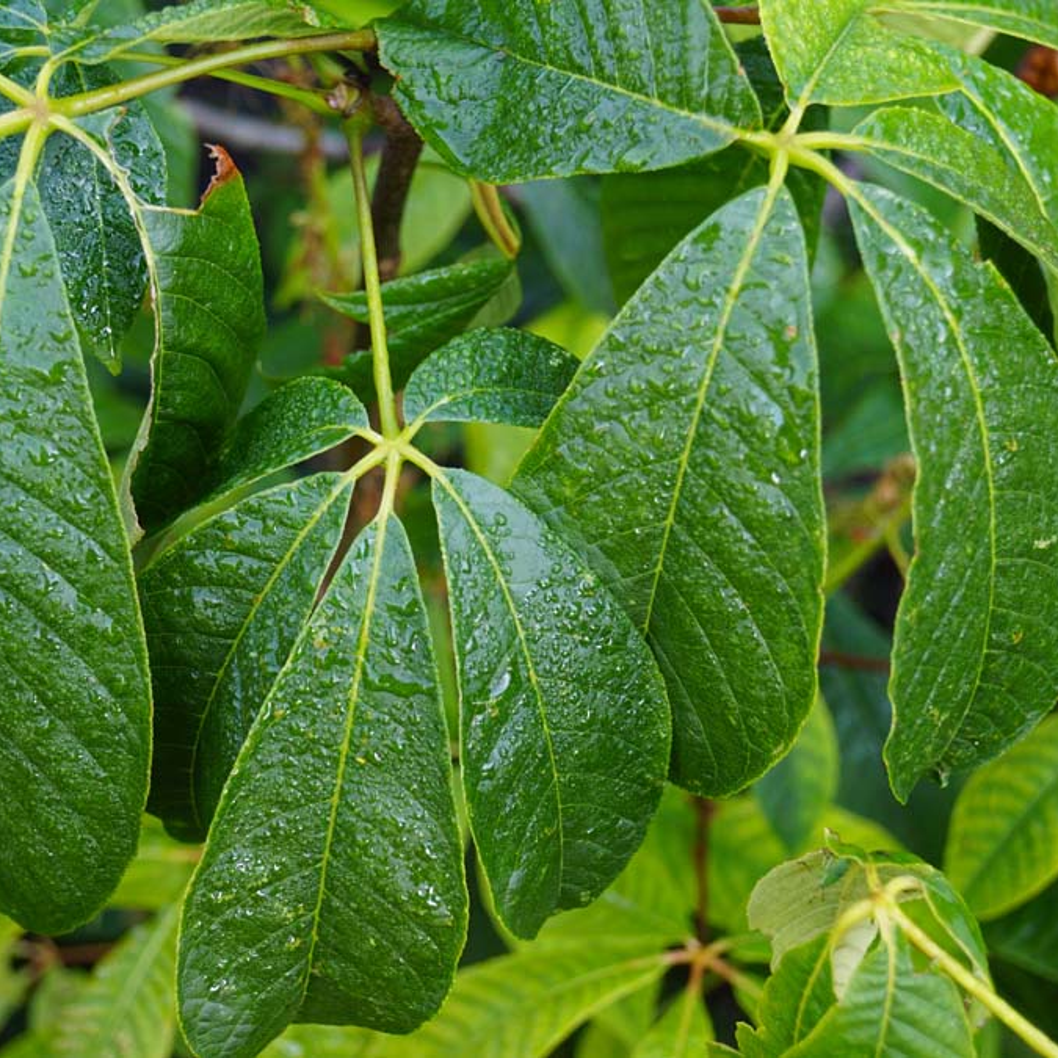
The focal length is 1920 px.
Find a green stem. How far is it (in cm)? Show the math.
Position in the image: (210, 68)
Endpoints: (52, 105), (369, 30)
Size in the image = sqrt((369 - 52)**2 + (105 - 30)**2) = 326 px
Real size ~ 6.3 cm
Distance from the camera = focal length * real size / size in the image = 1920 * 6.3 / 326 = 37.1 cm
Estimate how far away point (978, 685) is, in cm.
35.8
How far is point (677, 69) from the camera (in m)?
0.353
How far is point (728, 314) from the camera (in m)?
0.337
